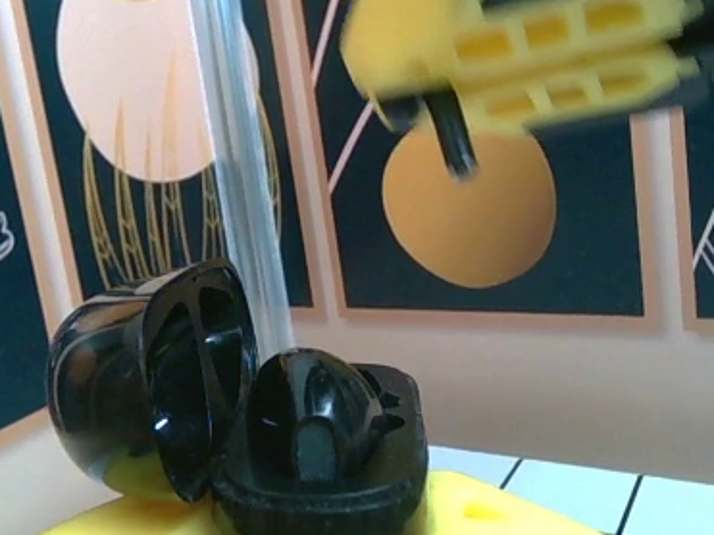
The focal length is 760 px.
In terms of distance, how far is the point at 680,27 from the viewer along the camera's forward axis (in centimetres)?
15.0

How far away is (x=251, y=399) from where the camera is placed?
0.075 m

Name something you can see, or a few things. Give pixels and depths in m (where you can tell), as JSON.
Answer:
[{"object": "black earbud", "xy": [451, 139]}, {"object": "open black case", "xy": [222, 387], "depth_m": 0.080}]

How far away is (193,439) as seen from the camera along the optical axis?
2.84 inches

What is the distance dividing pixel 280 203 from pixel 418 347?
221 millimetres

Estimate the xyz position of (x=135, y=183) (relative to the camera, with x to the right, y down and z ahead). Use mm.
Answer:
(-217, -82, 733)

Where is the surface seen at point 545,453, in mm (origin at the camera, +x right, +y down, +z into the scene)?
(183, 180, 758)

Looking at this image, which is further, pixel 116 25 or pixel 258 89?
pixel 258 89

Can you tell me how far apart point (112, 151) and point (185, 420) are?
0.684 meters

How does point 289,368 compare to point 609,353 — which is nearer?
point 289,368

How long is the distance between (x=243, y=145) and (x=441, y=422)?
365mm

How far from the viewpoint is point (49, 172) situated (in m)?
0.646

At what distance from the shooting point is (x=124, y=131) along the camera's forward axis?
720 millimetres

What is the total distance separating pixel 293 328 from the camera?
0.886 meters

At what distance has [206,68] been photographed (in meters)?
0.812

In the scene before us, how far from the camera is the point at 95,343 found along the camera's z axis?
72 mm

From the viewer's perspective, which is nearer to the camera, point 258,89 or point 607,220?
point 607,220

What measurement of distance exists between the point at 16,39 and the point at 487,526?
65.4 centimetres
